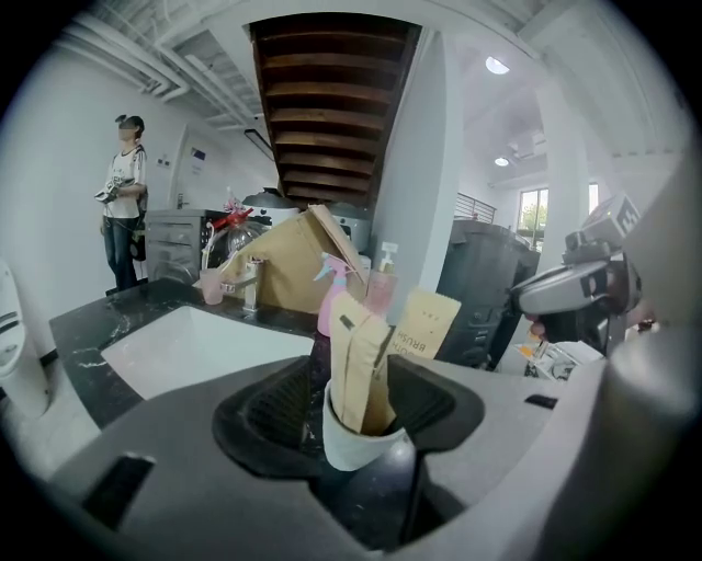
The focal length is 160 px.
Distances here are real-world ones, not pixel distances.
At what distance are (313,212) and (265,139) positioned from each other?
3.244 m

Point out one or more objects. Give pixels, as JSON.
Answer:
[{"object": "cup", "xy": [361, 438]}]

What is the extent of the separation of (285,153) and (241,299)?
7.157 feet

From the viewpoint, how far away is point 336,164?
1.848 m

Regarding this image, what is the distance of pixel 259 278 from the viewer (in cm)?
46.3

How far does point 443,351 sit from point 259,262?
1034 millimetres

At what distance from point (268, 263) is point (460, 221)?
94.1 cm

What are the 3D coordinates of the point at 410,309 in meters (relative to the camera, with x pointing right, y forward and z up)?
(0.055, 0.142, -0.029)

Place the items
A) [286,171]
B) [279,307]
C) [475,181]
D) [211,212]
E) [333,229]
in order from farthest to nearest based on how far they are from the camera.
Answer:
[475,181]
[286,171]
[211,212]
[279,307]
[333,229]

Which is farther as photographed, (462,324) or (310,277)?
(462,324)

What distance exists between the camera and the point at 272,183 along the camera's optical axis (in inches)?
126.55

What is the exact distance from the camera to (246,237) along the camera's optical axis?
69.3 cm

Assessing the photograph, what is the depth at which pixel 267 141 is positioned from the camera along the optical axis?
2.288 meters

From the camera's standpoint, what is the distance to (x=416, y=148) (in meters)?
0.931

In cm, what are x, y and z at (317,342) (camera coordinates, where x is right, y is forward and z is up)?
(-7.8, 38.5, -15.9)

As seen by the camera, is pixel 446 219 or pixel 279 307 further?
pixel 446 219

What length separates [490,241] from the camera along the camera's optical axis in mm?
700

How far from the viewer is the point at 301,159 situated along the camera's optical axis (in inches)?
71.67
